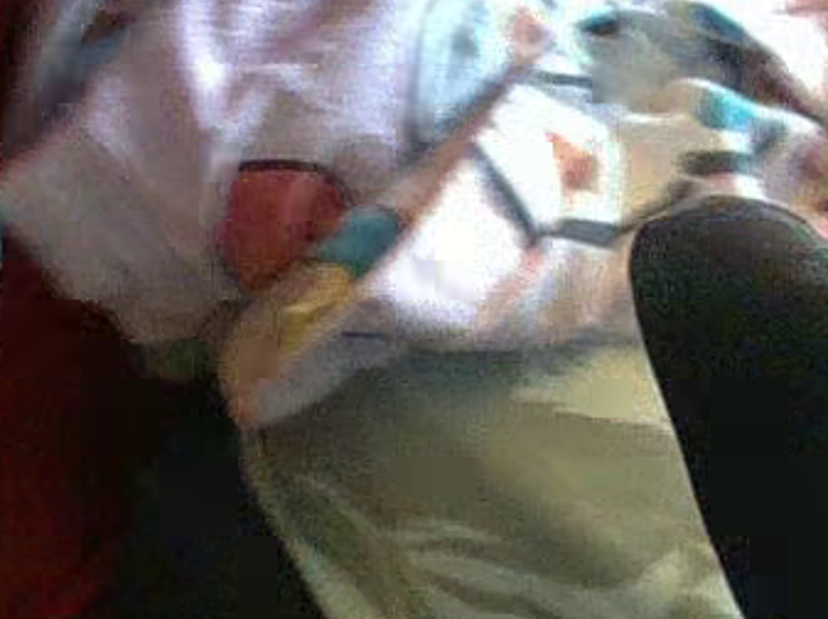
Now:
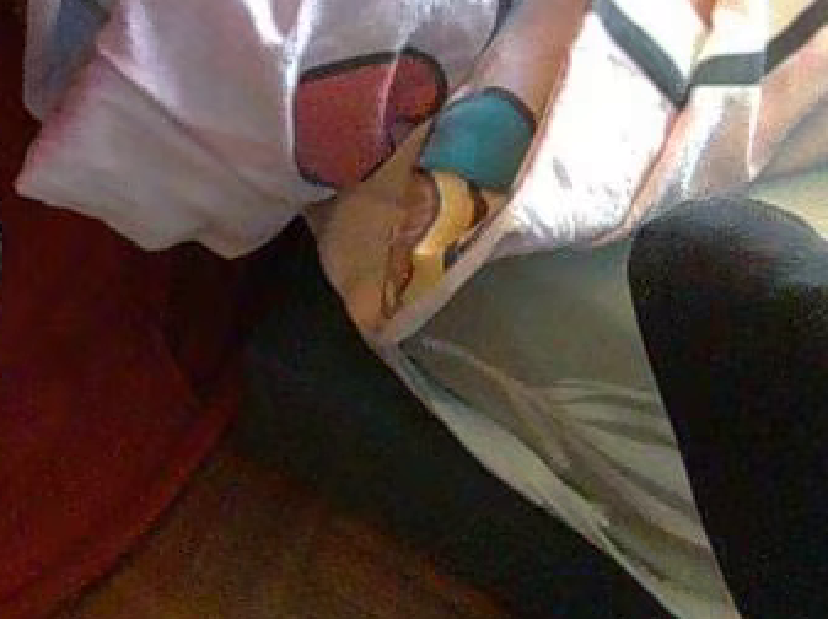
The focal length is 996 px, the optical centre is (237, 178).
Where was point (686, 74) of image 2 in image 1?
[541, 225]
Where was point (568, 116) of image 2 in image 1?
[437, 226]
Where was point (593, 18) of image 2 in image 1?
[468, 162]
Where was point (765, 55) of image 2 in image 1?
[611, 227]
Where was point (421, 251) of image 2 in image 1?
[295, 309]
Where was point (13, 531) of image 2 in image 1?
out of view
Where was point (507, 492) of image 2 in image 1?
out of view
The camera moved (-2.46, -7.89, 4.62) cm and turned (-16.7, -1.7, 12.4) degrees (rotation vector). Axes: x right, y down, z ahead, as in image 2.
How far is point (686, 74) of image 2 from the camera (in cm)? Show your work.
Match in image 1: (541, 225)
Lens distortion: small
Without the rotation = (541, 225) rotated by (16.7, 1.7, -12.4) degrees = (557, -143)
Parallax in y = -143 - 74 = -217 px
Pixels from centre = -143 - 178 = -321 px
Depth = (focal length * move down - pixels from centre * move ahead) / parallax = (996 * (-7.89) - (-321) * 4.62) / (-217) = (-7858.44 - (-1483.02)) / (-217) = -6375.42 / (-217) = 29.4 cm
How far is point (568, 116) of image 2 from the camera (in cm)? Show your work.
Match in image 1: (437, 226)
Lens distortion: small
Without the rotation = (437, 226) rotated by (16.7, 1.7, -12.4) degrees = (449, -118)
Parallax in y = -118 - 116 = -234 px
Pixels from centre = -118 - 178 = -296 px
Depth = (focal length * move down - pixels from centre * move ahead) / parallax = (996 * (-7.89) - (-296) * 4.62) / (-234) = (-7858.44 - (-1367.52)) / (-234) = -6490.92 / (-234) = 27.7 cm
